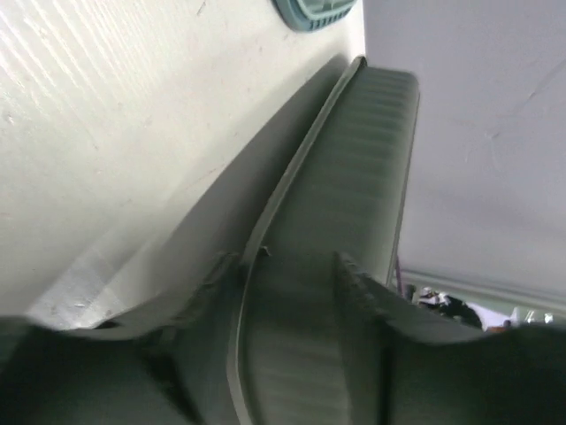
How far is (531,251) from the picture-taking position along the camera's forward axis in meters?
0.604

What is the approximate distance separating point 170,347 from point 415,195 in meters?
0.611

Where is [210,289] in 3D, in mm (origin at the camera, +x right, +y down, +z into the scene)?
(-21, 21, 101)

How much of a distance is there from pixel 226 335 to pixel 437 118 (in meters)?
0.479

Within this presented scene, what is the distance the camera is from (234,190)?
0.203 metres

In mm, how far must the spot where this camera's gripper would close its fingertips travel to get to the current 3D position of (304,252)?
10

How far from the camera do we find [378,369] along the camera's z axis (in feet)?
0.245

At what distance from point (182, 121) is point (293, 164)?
70mm

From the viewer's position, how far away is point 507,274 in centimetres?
67.2

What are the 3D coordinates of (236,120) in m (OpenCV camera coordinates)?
(-0.026, -0.054, 0.195)

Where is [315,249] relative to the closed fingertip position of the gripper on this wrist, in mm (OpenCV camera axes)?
(14, -3, 5)

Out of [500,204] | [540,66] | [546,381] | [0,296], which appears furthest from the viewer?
[500,204]

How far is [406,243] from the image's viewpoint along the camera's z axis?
717 millimetres

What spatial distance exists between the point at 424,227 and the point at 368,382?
2.081 ft

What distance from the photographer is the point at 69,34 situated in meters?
0.108

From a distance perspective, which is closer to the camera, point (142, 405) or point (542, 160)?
point (142, 405)

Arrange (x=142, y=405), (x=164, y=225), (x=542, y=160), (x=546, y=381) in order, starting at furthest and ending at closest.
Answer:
(x=542, y=160)
(x=164, y=225)
(x=142, y=405)
(x=546, y=381)

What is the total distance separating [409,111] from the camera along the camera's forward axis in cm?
25.5

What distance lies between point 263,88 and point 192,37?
67 mm

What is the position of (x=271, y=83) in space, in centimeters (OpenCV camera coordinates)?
(-0.7, -8.6, 22.4)

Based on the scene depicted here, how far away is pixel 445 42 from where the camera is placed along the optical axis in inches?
16.61

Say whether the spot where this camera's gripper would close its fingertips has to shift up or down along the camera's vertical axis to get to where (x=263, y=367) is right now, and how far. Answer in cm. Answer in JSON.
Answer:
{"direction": "down", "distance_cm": 3.9}

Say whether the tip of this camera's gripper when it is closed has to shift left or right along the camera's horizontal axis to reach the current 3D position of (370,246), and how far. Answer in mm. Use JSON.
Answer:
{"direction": "right", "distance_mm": 40}

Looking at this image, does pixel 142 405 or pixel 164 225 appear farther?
pixel 164 225

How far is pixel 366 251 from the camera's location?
0.158 meters

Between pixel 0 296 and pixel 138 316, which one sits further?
pixel 0 296

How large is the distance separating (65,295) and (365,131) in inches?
7.36
